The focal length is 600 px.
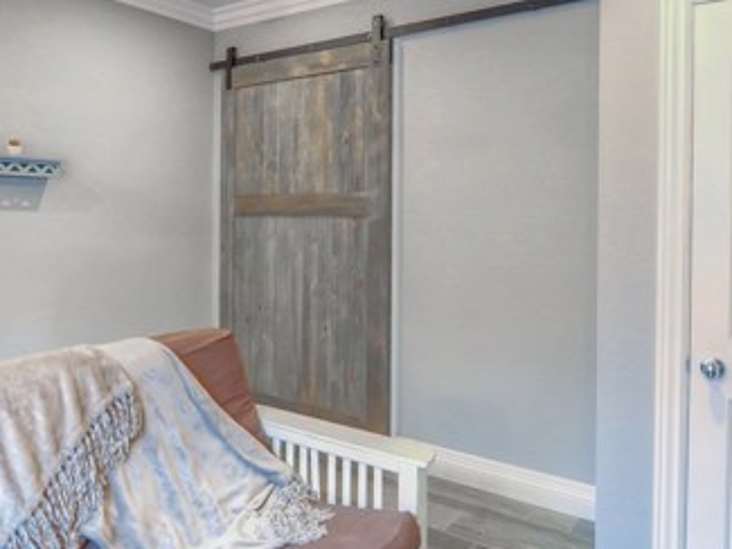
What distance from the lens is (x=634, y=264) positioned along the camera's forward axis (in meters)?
1.98

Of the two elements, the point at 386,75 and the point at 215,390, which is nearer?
the point at 215,390

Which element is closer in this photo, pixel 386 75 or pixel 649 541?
pixel 649 541

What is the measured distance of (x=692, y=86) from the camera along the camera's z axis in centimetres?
184

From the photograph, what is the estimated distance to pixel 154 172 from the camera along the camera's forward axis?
372 centimetres

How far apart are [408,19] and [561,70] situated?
36.1 inches

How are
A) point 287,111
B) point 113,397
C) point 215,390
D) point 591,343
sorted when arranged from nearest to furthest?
point 113,397 → point 215,390 → point 591,343 → point 287,111

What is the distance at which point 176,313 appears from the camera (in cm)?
393

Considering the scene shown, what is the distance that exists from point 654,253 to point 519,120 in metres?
1.21

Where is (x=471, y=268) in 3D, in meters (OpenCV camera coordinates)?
(0.54, -0.04, 3.13)

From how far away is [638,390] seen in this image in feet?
6.58

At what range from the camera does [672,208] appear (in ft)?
6.20

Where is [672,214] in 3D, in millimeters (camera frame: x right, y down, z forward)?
(953, -194, 1891)

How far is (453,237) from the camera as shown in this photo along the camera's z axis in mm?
3166

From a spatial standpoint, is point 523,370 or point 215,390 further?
point 523,370

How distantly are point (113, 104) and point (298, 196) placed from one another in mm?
1208

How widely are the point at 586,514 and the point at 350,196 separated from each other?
1.96 meters

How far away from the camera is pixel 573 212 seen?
110 inches

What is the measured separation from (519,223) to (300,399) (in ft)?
5.50

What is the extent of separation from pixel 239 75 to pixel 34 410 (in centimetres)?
276

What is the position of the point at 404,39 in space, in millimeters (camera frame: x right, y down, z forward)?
(208, -1303, 3230)

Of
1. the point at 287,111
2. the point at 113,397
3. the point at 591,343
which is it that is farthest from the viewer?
the point at 287,111

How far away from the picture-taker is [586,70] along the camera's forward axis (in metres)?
2.72
